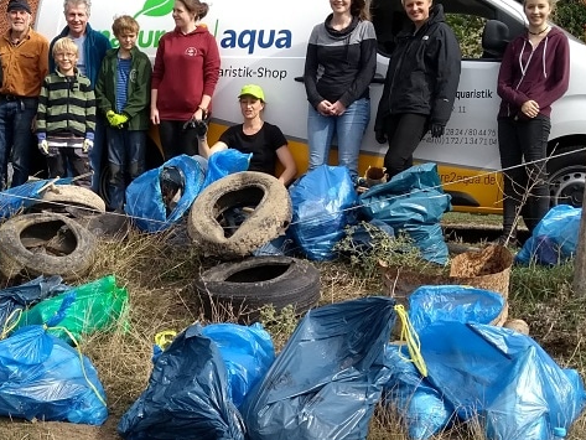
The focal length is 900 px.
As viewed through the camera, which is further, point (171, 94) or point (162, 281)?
point (171, 94)

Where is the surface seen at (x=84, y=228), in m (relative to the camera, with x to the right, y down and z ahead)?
(-1.39, 0.06, 5.93)

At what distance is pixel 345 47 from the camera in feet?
21.4

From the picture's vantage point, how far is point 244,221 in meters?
5.73

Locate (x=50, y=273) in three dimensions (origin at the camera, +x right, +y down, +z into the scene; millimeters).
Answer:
(-1506, 328, 5475)

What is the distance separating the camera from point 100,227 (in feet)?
20.6

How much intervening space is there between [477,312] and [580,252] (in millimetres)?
862

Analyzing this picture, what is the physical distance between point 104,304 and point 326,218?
1518mm

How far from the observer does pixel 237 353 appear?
152 inches

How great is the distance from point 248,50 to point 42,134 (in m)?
1.82

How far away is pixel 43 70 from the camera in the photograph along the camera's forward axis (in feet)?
23.4

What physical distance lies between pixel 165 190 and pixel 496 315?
2.81 metres

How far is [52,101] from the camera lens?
689cm

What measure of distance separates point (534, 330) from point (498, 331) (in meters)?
0.85

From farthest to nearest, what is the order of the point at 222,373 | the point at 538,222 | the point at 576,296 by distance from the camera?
the point at 538,222 > the point at 576,296 > the point at 222,373

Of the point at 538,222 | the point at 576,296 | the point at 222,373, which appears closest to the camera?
the point at 222,373

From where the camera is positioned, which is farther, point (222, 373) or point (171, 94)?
point (171, 94)

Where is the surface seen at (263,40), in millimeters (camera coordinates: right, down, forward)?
(-252, -1453, 7454)

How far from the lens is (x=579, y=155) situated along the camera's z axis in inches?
256

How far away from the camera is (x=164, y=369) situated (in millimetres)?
3693

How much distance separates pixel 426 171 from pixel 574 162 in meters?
1.31

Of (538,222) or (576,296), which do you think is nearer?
(576,296)

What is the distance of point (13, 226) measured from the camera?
578 centimetres
